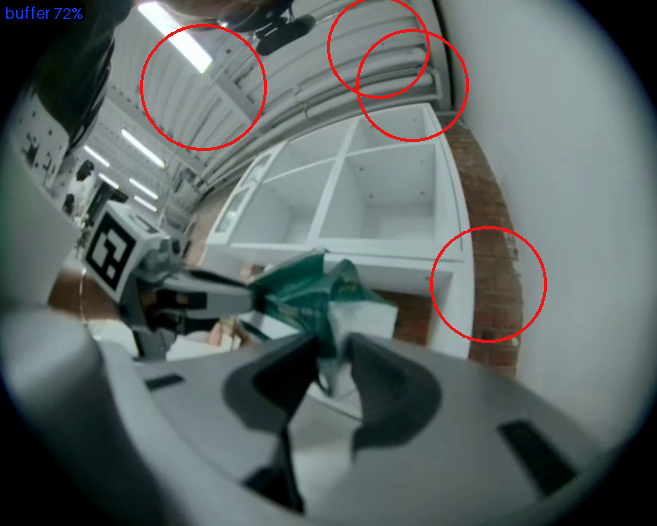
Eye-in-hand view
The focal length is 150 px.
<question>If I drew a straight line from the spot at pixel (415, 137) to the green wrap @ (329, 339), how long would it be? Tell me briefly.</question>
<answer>About 788 mm.</answer>
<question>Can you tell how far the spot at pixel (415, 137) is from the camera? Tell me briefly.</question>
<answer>That's 509 mm.</answer>
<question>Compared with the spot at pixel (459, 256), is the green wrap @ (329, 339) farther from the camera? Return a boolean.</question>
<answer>False</answer>
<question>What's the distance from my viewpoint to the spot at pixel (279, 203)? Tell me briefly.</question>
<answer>The camera is 721 mm from the spot at pixel (279, 203).</answer>
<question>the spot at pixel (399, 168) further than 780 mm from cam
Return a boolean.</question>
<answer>False</answer>
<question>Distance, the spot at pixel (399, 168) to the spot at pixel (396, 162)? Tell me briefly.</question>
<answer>Just about 24 mm.</answer>
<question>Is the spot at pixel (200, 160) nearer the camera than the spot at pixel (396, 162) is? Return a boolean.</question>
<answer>False</answer>
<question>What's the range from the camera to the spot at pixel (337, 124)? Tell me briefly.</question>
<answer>It's roughly 573 mm from the lens.</answer>
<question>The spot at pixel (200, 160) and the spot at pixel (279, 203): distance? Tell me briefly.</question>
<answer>About 3136 mm.</answer>
